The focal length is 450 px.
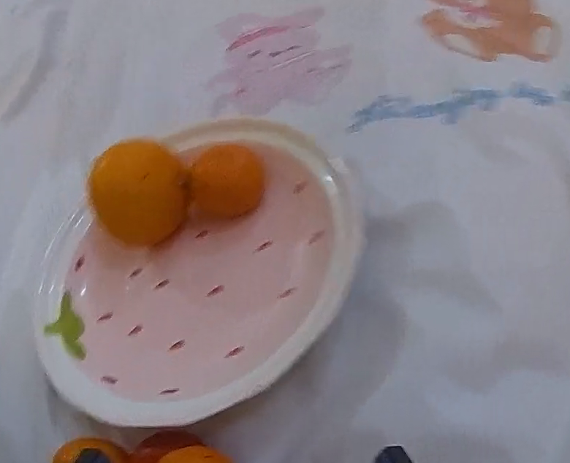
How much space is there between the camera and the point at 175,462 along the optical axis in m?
0.150

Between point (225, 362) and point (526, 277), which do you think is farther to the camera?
point (225, 362)

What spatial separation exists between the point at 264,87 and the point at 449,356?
0.227 meters

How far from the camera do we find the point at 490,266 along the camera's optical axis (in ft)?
0.626

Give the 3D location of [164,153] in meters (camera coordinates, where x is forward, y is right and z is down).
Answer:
(0.254, -0.068, -0.047)

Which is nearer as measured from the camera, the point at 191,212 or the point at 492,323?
the point at 492,323

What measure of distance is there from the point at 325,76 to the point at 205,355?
0.202 metres

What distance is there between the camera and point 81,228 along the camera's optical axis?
0.923 ft

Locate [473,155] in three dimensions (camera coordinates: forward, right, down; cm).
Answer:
(22.6, 10.0, -4.5)

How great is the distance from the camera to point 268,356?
0.195 metres

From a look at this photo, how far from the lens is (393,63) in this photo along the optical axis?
284 mm

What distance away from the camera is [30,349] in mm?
244

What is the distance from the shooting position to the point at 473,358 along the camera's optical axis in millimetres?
171

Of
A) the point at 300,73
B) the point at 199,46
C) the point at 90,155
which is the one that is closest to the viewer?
the point at 300,73

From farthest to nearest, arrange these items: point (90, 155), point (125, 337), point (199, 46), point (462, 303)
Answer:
point (199, 46)
point (90, 155)
point (125, 337)
point (462, 303)

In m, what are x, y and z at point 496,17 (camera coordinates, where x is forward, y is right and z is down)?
(0.283, 0.156, -0.168)

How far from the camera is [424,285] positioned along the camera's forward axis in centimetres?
19.6

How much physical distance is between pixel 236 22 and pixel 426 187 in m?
0.256

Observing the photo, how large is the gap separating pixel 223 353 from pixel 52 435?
0.114 meters

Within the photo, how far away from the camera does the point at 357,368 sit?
7.37 inches

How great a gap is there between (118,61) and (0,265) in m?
0.228

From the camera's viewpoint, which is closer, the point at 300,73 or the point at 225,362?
the point at 225,362

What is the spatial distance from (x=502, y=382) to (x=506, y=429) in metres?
0.020
